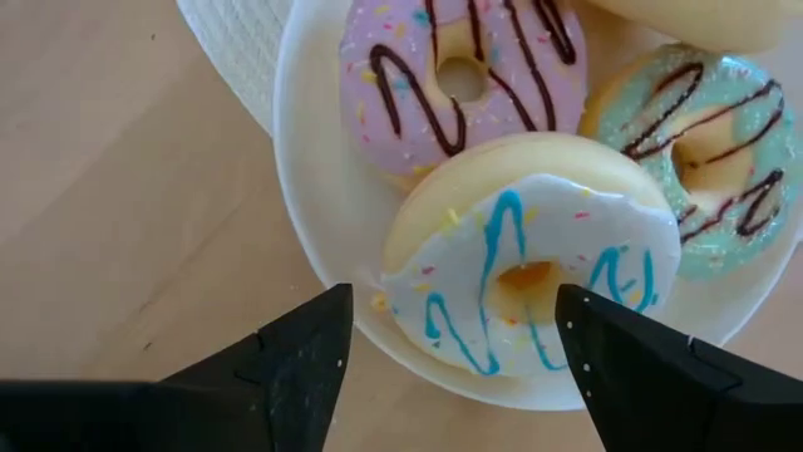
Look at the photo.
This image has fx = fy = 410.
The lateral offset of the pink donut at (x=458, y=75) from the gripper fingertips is 8 millimetres to the right.
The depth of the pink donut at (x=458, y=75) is 138 millimetres.
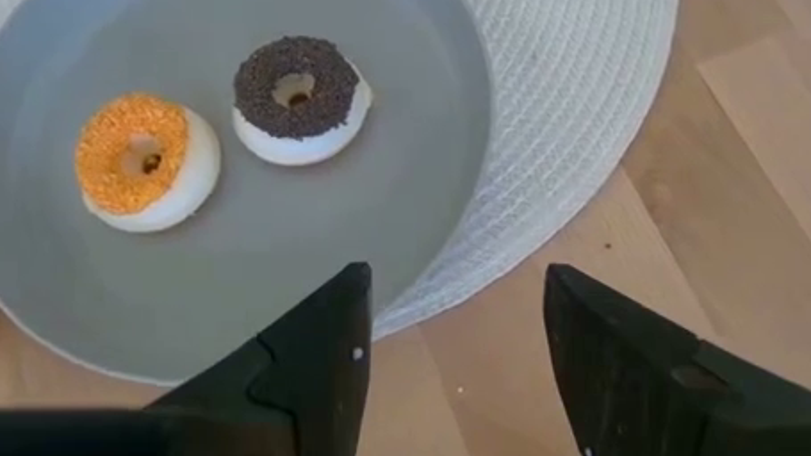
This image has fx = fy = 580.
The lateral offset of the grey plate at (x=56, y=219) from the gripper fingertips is 144 millimetres to the left.
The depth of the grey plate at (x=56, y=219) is 212 millimetres.
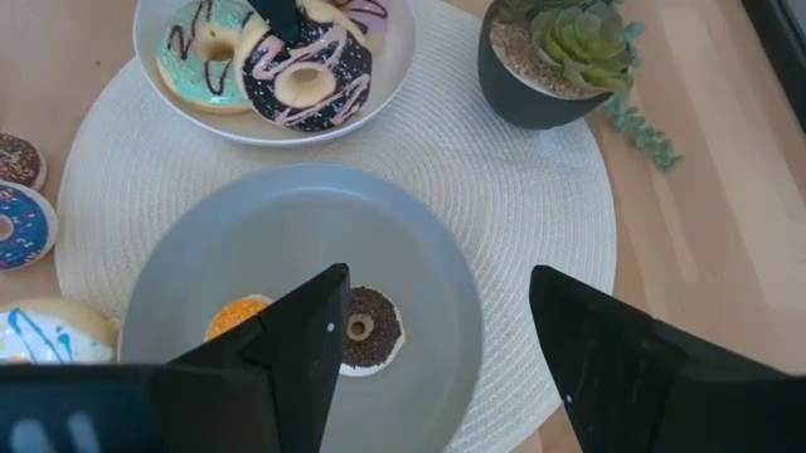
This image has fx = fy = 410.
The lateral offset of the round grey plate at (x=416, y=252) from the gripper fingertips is 3 millimetres to the left.
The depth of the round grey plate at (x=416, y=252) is 266 millimetres.
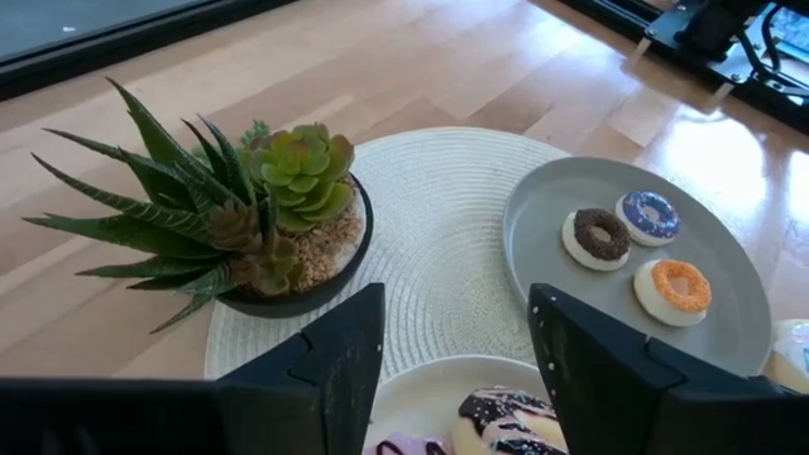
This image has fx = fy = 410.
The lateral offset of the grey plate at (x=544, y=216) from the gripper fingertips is 97 millimetres to the right.
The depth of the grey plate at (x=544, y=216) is 326 millimetres.
